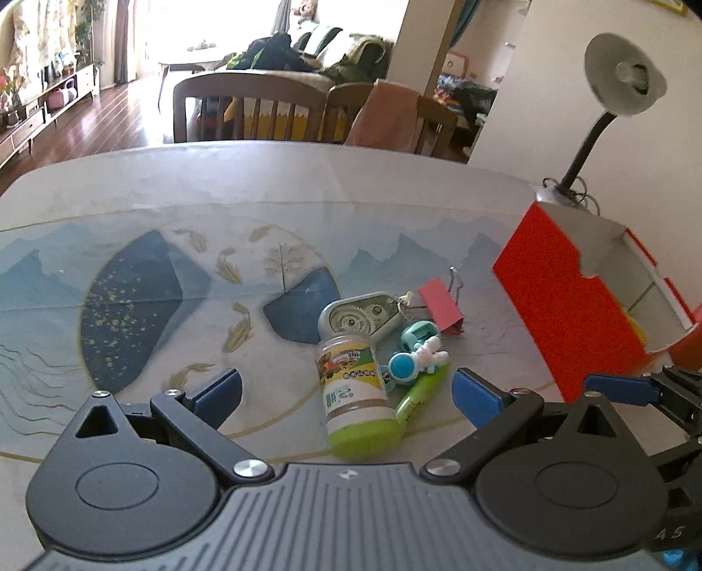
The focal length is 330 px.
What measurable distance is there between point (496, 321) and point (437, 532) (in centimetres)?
31.4

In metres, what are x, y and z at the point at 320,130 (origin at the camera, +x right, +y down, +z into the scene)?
(-0.079, -0.479, 0.889)

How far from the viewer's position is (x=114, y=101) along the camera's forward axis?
2576mm

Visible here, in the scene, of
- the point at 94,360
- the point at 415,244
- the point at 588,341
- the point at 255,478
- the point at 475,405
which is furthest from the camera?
the point at 415,244

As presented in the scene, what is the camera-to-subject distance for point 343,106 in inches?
33.46

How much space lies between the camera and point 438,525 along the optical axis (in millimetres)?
43

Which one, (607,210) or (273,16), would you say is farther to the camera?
(273,16)

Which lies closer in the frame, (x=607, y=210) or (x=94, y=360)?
(x=94, y=360)

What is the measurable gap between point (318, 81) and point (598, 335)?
5.756 ft

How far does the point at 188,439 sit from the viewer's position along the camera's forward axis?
0.225 ft

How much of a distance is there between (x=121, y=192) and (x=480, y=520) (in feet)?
1.506

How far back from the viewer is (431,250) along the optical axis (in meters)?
0.377

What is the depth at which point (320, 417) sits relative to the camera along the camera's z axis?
21.9 centimetres

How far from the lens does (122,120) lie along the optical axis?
225.1 cm

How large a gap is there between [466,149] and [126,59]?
4368 millimetres

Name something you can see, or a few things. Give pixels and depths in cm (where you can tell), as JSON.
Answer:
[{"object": "grey gooseneck lamp", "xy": [623, 84]}, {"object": "bottle", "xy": [356, 391], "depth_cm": 19.2}, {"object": "mat", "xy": [132, 286], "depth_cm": 25.3}, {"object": "grey desk", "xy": [307, 176], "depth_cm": 43.1}]

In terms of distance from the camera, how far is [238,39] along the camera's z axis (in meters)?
3.156

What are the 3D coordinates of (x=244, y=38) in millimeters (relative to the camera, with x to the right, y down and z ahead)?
(-1341, -3297, 3173)
